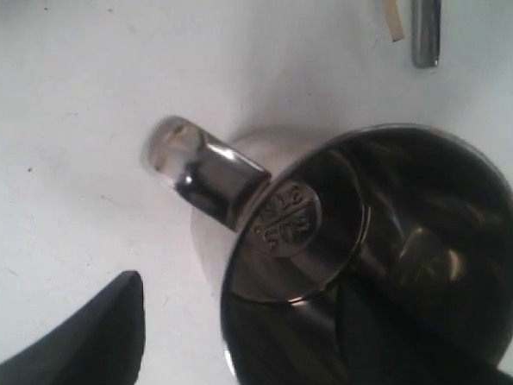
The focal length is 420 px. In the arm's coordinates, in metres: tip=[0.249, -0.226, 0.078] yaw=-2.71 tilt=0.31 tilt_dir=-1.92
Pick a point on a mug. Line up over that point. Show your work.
Mug: pixel (397, 205)
Spot straight below the gripper: (210, 248)
Offset right in the image ≈ 0.070 m
Offset up in the image ≈ 0.020 m
Image right, in the arm's axes = (cos(yaw), sin(yaw)) = (cos(-2.71), sin(-2.71)) = (-0.908, -0.418)
Image up, in the arm's axes = (-sin(yaw), cos(yaw)) = (0.418, -0.908)
Move = offset right * image right + offset up * image up = 0.070 * (-0.908, -0.418) + 0.020 * (0.418, -0.908) = (-0.055, -0.047) m
Target = tip + move = (0.249, -0.226) + (-0.055, -0.047) = (0.194, -0.273) m
Length of the move = sqrt((-0.055)^2 + (-0.047)^2) = 0.072 m
Lined up to begin with (within 0.02 m)? 0.072 >= 0.02, so no
